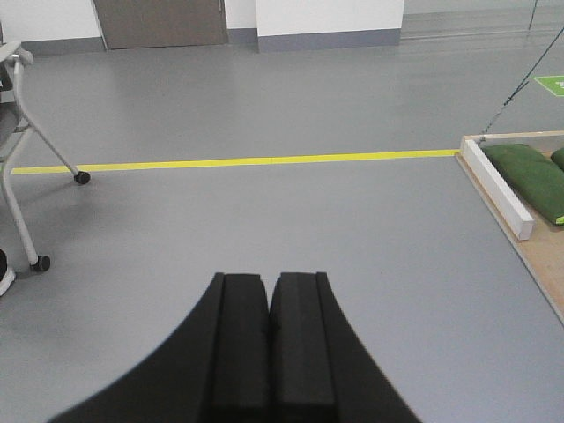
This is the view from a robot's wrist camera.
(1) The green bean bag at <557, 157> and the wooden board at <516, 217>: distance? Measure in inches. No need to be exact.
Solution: 19
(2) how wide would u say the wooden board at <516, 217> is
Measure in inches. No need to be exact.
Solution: 3
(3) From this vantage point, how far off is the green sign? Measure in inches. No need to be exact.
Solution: 92
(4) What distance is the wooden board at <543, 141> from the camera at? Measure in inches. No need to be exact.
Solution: 68
